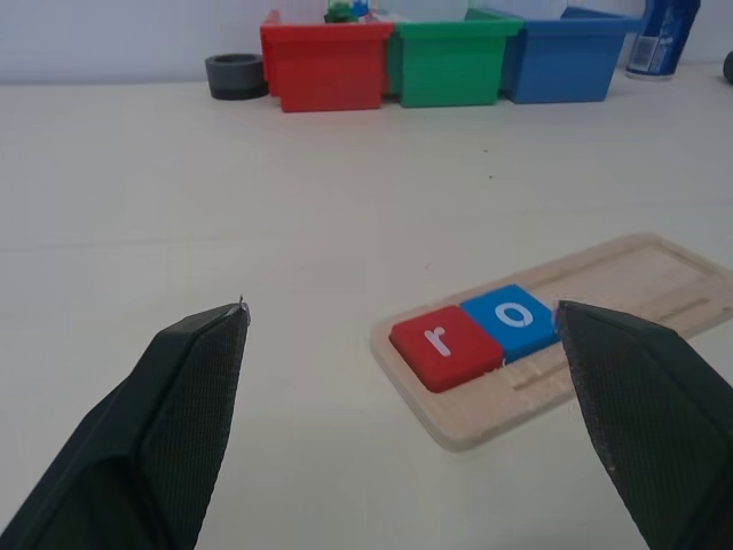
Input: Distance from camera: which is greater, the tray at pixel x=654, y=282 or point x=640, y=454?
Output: tray at pixel x=654, y=282
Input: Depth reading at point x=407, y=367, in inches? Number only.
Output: 6.6
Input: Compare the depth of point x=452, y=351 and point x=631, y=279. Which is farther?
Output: point x=631, y=279
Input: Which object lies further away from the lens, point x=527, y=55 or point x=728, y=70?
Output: point x=728, y=70
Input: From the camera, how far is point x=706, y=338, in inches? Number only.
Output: 7.1
